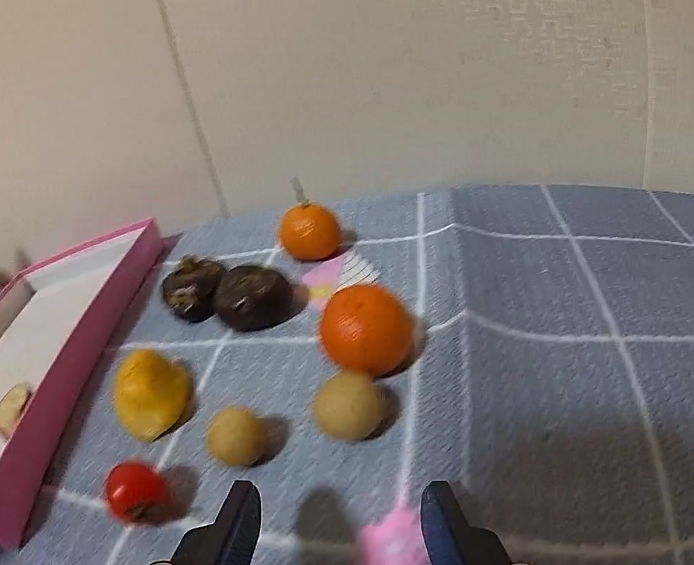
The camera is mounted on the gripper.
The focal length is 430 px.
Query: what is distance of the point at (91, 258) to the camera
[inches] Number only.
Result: 14.4
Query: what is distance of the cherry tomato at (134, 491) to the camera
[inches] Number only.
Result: 4.9
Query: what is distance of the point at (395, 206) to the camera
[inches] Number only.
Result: 13.3
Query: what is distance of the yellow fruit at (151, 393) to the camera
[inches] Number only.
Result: 6.7
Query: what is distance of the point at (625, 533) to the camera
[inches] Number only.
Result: 3.9
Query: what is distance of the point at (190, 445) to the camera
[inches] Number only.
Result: 6.5
